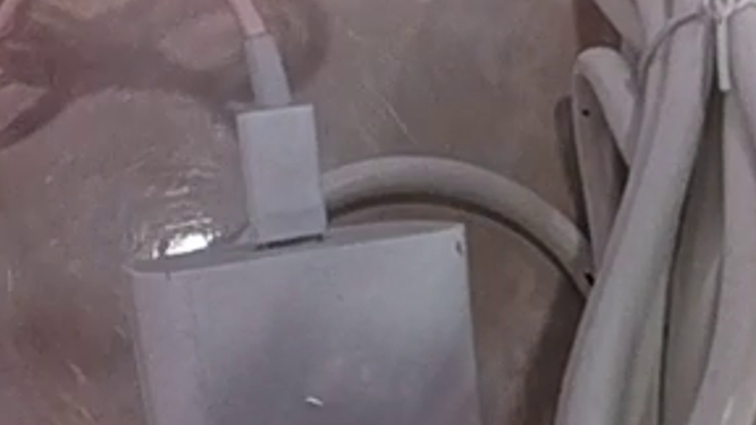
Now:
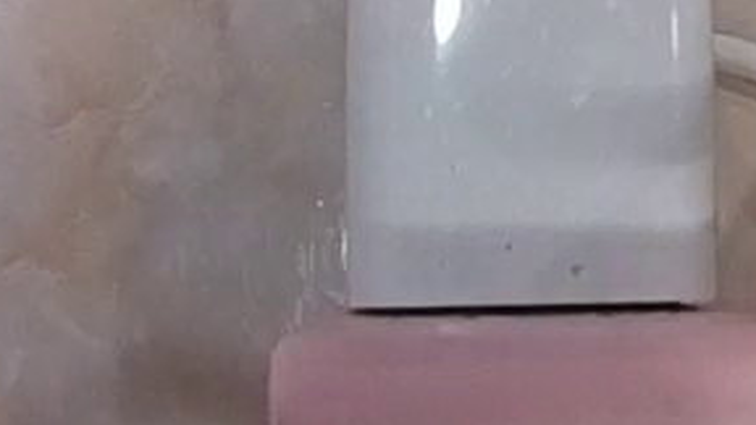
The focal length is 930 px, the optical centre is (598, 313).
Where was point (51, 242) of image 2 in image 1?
out of view
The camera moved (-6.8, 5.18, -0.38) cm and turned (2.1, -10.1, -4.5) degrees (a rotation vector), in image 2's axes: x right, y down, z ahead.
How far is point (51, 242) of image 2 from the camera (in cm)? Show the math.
Match in image 1: out of view, so can't triangulate
Depth: about 15.5 cm
